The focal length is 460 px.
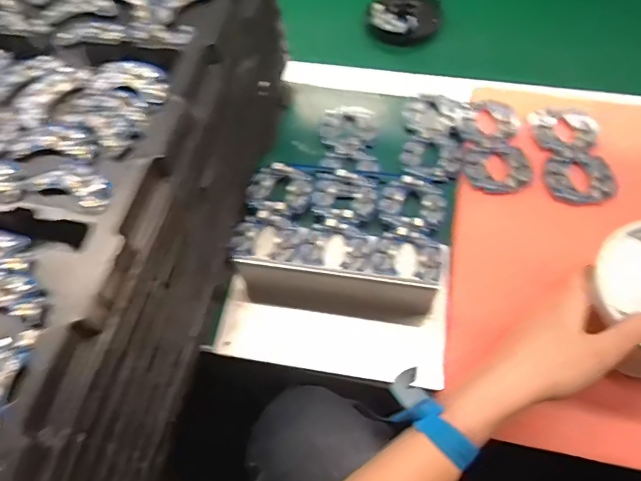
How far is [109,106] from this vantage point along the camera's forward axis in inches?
14.61

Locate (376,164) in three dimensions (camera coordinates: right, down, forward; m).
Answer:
(0.061, -0.083, 0.506)

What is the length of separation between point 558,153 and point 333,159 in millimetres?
242

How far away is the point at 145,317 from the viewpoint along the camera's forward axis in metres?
0.335

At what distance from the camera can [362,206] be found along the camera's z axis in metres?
0.481

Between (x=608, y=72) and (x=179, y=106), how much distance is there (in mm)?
600

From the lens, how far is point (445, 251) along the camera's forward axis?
0.448 metres

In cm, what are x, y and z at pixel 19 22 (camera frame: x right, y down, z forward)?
(-27.6, -20.0, 42.6)

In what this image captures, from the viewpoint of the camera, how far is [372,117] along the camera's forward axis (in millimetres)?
540

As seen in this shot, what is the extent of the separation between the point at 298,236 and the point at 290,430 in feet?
0.605

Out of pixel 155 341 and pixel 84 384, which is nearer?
pixel 84 384

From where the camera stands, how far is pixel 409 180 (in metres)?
0.485

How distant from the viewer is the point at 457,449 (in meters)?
0.314

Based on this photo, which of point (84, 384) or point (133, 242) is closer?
point (84, 384)

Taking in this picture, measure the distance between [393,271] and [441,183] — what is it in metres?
0.126

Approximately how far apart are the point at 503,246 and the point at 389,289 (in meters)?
0.138

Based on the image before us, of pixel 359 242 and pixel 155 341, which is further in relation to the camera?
pixel 359 242

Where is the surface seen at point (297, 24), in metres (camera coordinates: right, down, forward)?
(-0.060, -0.560, 1.204)

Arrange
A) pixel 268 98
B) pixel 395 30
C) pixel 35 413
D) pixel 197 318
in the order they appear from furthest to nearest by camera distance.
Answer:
1. pixel 395 30
2. pixel 268 98
3. pixel 197 318
4. pixel 35 413

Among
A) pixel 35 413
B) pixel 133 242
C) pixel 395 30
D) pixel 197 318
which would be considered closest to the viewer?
pixel 35 413

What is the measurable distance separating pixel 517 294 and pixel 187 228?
11.32 inches

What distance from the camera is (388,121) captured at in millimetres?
543

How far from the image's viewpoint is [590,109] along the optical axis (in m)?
0.520
